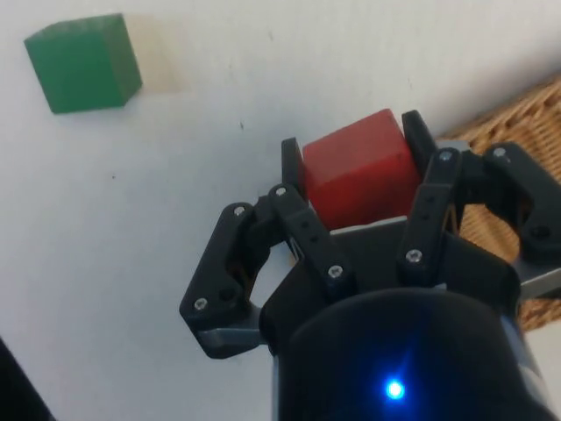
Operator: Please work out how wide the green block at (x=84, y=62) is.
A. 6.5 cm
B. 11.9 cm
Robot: A. 6.5 cm
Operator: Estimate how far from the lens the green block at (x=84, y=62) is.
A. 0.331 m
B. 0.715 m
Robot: A. 0.331 m
